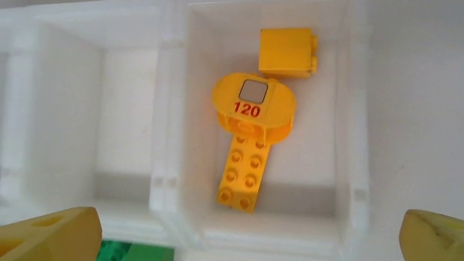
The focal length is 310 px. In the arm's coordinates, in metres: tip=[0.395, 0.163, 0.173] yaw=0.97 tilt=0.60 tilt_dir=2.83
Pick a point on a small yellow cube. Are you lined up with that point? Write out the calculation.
Small yellow cube: pixel (286, 52)
Where the gripper would land if lowered straight down: (287, 175)
Gap right in the image ~ 0.002 m
Gap up in the image ~ 0.094 m
Image right, in the arm's axes = (cos(yaw), sin(yaw)) = (cos(0.97), sin(0.97)) = (0.565, 0.825)
Image up, in the arm's axes = (-sin(yaw), cos(yaw)) = (-0.825, 0.565)
Move = gap right * image right + gap up * image up = 0.002 * (0.565, 0.825) + 0.094 * (-0.825, 0.565) = (-0.076, 0.055) m
Goal = tip + move = (0.395, 0.163) + (-0.076, 0.055) = (0.319, 0.218) m
Distance to move = sqrt((-0.076)**2 + 0.055**2) = 0.094 m
Lined up (within 0.02 m)? 0.094 >= 0.02, so no
